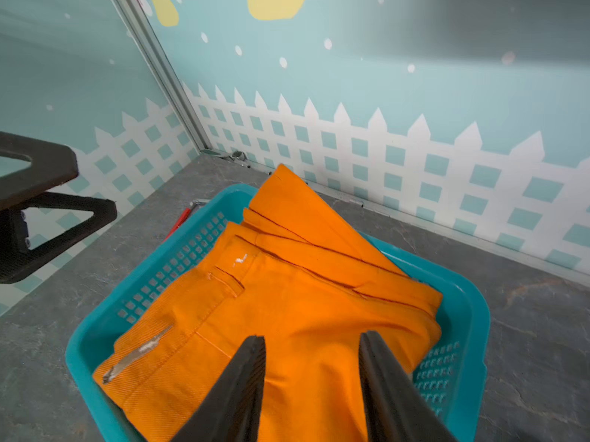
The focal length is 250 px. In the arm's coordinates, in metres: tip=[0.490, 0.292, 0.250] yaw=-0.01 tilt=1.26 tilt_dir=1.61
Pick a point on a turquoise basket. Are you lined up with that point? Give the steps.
Turquoise basket: at (450, 374)
Where the gripper would land if it went straight down: (344, 426)
Error right in the image ≈ 0.092 m
Error up in the image ≈ 0.031 m
Image right, in the arm's axes = (cos(yaw), sin(yaw)) = (cos(-0.01), sin(-0.01)) = (1.000, -0.010)
Image up, in the arm's axes = (-sin(yaw), cos(yaw)) = (0.010, 1.000)
Move = error right × image right + error up × image up = 0.092 × (1.000, -0.010) + 0.031 × (0.010, 1.000) = (0.092, 0.030) m
New position = tip + move = (0.490, 0.292) + (0.092, 0.030) = (0.582, 0.322) m
Distance to move = √(0.092² + 0.030²) = 0.097 m
Lined up (within 0.02 m)? 0.097 ≥ 0.02, so no
